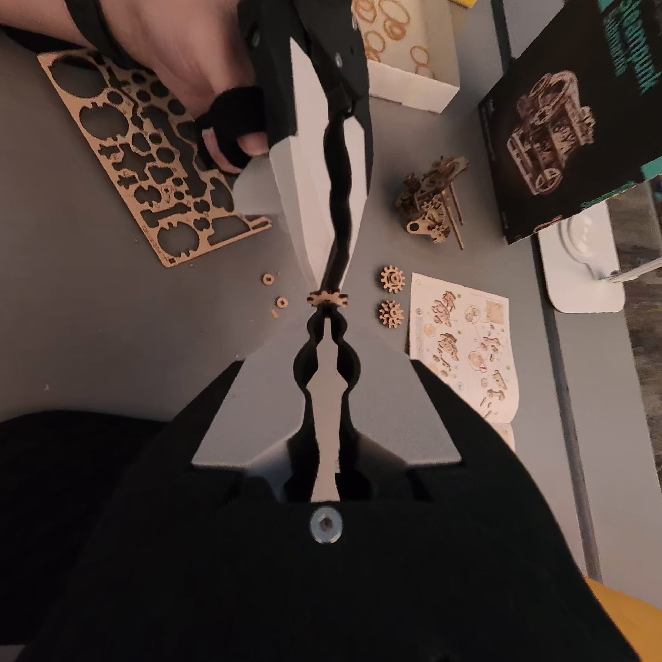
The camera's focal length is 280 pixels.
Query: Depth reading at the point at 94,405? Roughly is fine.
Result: roughly 20 cm
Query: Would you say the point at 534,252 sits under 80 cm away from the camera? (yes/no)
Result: yes
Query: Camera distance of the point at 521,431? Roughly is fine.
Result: roughly 32 cm
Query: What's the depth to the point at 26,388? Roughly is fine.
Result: roughly 19 cm
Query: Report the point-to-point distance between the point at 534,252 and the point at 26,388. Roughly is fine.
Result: roughly 54 cm
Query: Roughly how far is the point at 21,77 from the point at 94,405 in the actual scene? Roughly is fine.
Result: roughly 26 cm
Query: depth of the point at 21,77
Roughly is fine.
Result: roughly 21 cm
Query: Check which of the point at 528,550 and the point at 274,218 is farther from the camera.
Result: the point at 274,218
